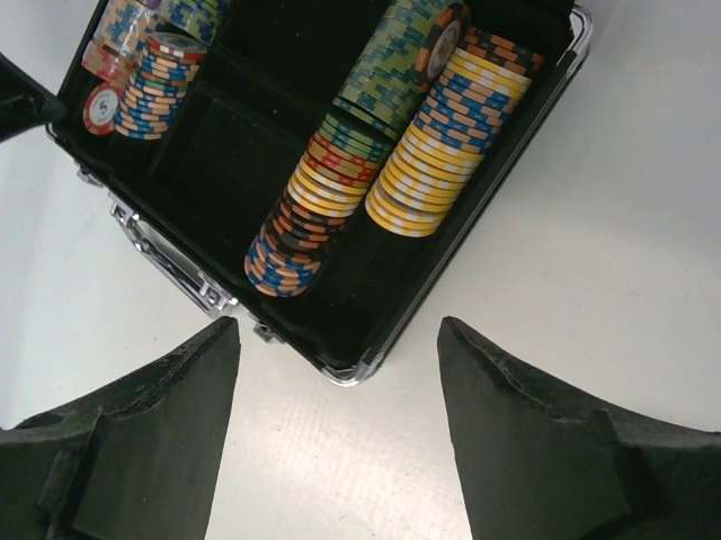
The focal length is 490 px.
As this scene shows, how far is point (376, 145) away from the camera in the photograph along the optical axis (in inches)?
8.87

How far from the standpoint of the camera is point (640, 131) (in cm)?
23.4

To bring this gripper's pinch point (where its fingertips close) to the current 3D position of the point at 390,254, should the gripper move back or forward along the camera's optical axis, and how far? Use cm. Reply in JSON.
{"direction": "forward", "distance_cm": 10.5}

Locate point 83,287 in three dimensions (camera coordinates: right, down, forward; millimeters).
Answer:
(-217, 14, 371)

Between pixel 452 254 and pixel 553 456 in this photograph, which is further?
pixel 452 254

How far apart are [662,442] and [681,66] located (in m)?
0.234

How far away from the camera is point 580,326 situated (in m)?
0.241

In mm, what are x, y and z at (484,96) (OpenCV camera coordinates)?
(52, -73, 204)

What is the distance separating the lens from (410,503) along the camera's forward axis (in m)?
0.269

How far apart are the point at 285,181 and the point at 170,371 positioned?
0.212 meters

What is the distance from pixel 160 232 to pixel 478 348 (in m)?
0.239

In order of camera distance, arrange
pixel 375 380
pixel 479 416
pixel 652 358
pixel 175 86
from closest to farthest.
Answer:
pixel 479 416
pixel 652 358
pixel 375 380
pixel 175 86

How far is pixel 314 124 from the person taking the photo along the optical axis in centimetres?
28.3

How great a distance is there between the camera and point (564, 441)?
68 mm

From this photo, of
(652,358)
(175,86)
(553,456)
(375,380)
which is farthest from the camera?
(175,86)

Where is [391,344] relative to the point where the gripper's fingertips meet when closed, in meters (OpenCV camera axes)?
(0.023, 0.024, 0.120)

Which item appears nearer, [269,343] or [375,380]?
[375,380]

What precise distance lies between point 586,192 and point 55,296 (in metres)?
0.390

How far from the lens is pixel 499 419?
0.094 meters

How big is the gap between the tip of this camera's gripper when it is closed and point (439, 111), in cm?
11.1

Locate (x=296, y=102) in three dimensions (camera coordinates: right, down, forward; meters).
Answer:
(-0.038, -0.098, 0.283)

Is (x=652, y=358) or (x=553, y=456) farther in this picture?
(x=652, y=358)

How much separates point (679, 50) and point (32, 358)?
0.485 meters

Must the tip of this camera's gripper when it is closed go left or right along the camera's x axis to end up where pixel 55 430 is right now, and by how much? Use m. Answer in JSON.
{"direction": "left", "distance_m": 0.034}

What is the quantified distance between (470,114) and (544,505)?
168 mm

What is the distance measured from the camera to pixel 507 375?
9.8 cm

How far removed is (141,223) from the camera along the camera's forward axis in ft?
1.055
